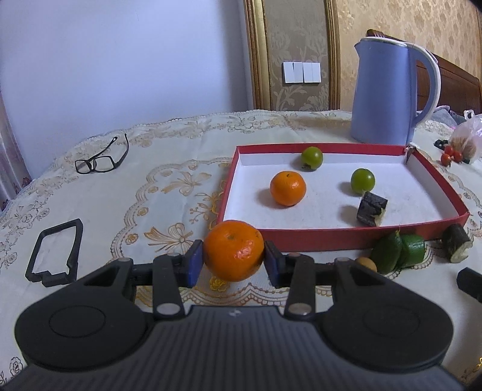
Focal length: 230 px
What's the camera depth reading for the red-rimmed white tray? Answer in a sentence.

The distance from the camera to the red-rimmed white tray is 23.3 cm.

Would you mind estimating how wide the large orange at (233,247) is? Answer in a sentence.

A grasp on the large orange at (233,247) requires a jaw opening of about 3.6 cm.

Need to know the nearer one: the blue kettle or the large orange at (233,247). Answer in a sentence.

Out of the blue kettle and the large orange at (233,247), closest to the camera is the large orange.

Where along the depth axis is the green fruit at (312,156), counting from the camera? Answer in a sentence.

The distance from the camera to the green fruit at (312,156) comes out to 31.6 cm.

